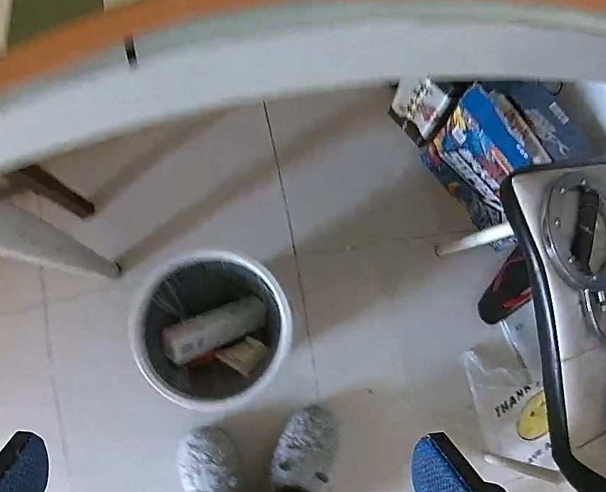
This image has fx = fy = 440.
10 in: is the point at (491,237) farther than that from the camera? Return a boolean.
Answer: True
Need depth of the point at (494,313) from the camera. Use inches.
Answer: About 36.1 in.
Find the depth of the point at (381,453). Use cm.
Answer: About 85.4 cm.
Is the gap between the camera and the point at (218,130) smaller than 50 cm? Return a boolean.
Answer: False
